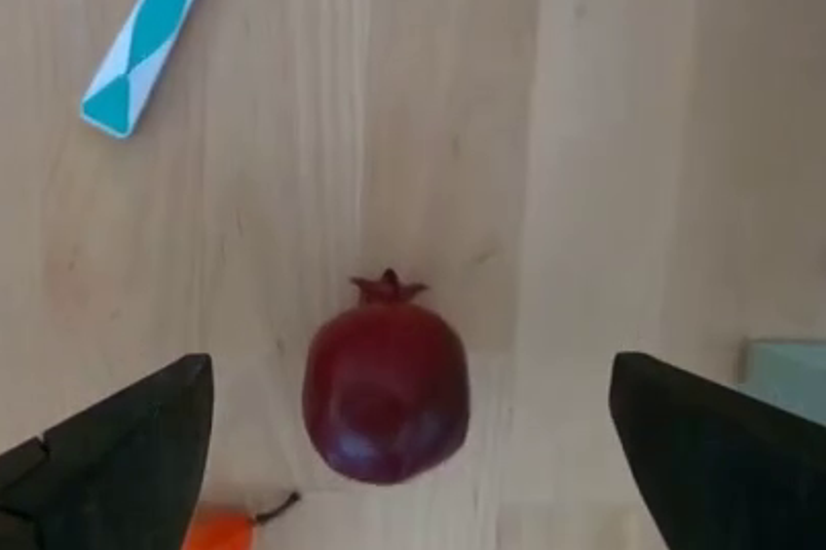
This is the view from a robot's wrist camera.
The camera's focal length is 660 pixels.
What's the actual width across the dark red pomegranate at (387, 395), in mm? 42 mm
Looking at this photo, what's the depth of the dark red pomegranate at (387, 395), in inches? 6.4 in
